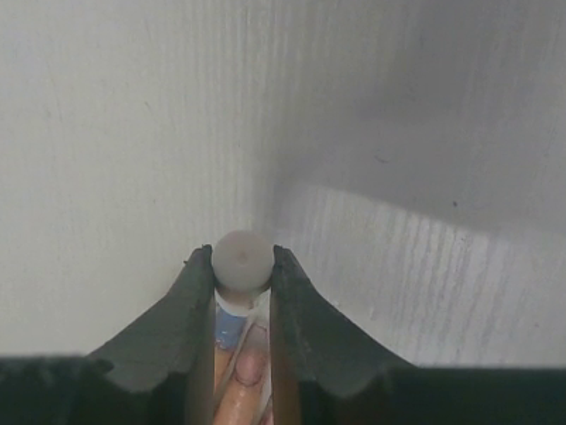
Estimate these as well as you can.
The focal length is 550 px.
Input: Please report the distance between the lens and the white brush cap at (242, 257). I need it in centimeters. No need to be exact. Leave out the unit.
Output: 13
Input: 12 centimeters — is the nails at (253, 367) closer than that to the camera? (Y/N)
Output: N
Input: Estimate how far from the lens pixel (126, 201) is. I need it in centimeters. No need to be exact. Leave out the unit.
Output: 21
